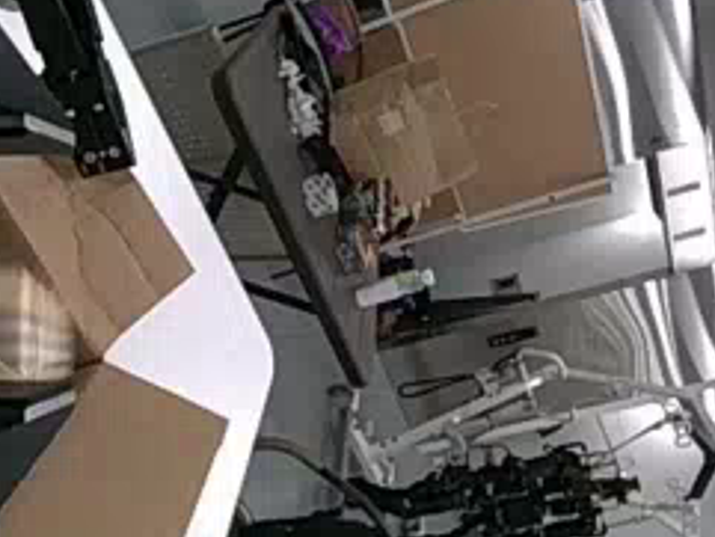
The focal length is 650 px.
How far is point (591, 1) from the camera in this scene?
137.19 inches

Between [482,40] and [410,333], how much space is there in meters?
2.17

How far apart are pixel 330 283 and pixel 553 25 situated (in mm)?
2334

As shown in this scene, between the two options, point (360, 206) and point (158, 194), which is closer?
point (158, 194)

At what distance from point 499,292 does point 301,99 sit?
4.44m

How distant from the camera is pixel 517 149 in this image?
11.462ft

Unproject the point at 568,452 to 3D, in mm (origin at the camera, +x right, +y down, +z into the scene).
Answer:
(896, 785, 2766)

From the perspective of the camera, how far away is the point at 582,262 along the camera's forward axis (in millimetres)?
5542

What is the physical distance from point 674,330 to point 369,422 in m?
2.45

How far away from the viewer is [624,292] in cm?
450.6

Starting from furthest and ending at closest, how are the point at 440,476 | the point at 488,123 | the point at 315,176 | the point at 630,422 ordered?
1. the point at 630,422
2. the point at 488,123
3. the point at 440,476
4. the point at 315,176

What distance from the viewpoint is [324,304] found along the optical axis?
1.35 meters

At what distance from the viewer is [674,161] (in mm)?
3879

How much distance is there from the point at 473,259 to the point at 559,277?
0.74m

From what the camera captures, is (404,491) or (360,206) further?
(404,491)

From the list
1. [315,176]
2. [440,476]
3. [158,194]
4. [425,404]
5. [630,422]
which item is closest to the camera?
[158,194]

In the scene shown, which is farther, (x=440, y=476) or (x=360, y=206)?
(x=440, y=476)

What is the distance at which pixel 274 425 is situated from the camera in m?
2.82

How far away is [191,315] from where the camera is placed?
66.3 centimetres

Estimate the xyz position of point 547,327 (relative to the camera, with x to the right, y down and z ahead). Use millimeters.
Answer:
(1332, 418, 4565)

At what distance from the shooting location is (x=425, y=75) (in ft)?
5.41

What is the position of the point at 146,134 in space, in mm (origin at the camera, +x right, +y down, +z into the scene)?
(-221, -140, 669)

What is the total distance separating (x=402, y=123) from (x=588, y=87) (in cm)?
200.0
